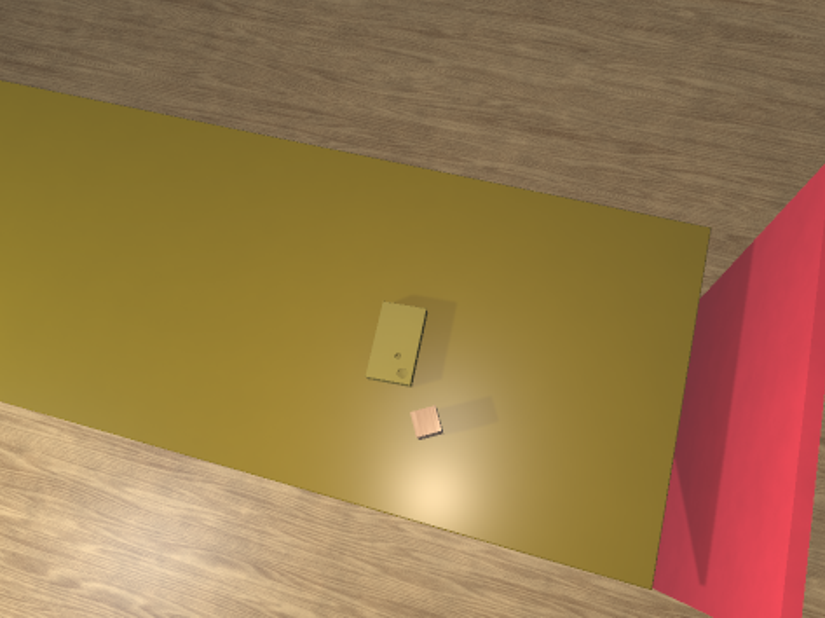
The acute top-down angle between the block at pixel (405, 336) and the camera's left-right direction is 78°.
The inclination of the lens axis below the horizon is 72°.
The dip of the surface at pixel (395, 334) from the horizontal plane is 0°.
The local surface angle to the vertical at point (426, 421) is 89°.
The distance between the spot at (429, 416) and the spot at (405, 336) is 131 mm.
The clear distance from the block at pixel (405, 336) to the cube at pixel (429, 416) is 42 mm.
